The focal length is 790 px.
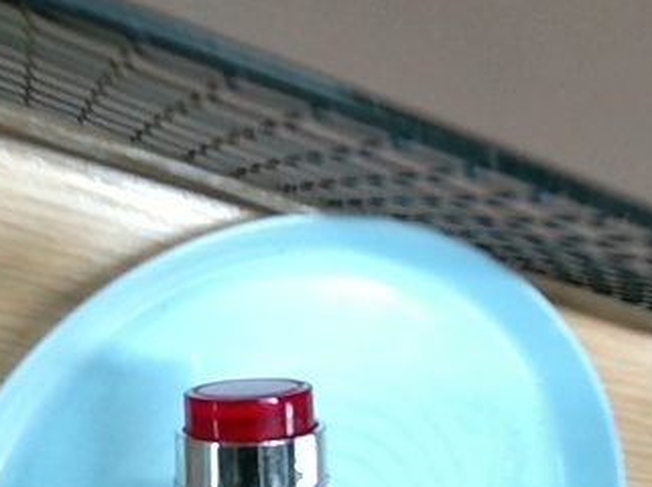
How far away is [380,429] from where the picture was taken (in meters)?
0.227

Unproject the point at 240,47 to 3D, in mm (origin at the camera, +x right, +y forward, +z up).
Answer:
(-12, 112, 27)

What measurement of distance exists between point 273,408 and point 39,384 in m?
0.082

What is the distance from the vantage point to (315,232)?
0.208m

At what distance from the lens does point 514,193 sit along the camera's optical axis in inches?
5.70

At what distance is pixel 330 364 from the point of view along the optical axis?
22.0 cm

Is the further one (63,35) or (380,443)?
(380,443)

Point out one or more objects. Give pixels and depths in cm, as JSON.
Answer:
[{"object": "plate", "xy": [510, 390], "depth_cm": 24.2}]

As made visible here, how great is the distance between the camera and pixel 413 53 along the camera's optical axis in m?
0.203

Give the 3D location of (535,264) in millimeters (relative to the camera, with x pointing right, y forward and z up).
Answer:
(62, 235, -7)

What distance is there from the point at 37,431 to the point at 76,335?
0.086 ft

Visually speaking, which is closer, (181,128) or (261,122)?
(261,122)

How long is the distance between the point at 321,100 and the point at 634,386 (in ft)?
0.696

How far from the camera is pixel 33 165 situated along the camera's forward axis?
0.664 ft

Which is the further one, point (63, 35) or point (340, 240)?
point (340, 240)

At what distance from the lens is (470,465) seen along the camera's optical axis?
24.0 cm

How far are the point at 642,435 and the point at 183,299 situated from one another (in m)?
0.185

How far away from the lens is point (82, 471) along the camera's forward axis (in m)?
0.197
